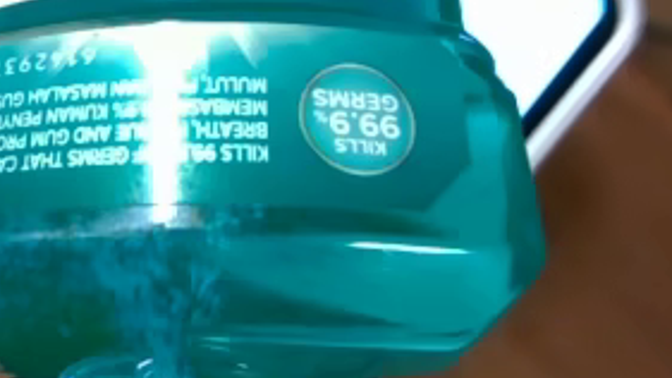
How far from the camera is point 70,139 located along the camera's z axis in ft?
0.228

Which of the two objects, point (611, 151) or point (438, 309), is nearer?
point (438, 309)

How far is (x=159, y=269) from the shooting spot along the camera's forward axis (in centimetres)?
6.8

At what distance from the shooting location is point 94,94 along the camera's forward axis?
2.77 inches

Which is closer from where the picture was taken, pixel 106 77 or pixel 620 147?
pixel 106 77

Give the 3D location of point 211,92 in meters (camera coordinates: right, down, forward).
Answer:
(-0.012, -0.009, 0.071)

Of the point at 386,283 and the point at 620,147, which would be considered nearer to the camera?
the point at 386,283

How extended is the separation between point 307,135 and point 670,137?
0.326m

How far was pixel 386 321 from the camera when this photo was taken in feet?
0.250

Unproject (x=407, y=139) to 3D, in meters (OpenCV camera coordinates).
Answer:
(0.006, -0.005, 0.076)

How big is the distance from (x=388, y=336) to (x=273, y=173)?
0.020 m

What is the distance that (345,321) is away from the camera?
0.075 meters

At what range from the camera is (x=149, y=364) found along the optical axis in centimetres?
7.2

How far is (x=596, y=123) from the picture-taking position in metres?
0.353

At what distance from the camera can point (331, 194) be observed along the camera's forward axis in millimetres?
72

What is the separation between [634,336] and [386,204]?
0.925 ft

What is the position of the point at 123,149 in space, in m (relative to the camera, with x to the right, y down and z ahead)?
(-0.020, -0.004, 0.069)

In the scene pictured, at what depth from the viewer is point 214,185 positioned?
0.069 m

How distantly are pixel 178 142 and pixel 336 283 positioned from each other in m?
0.019
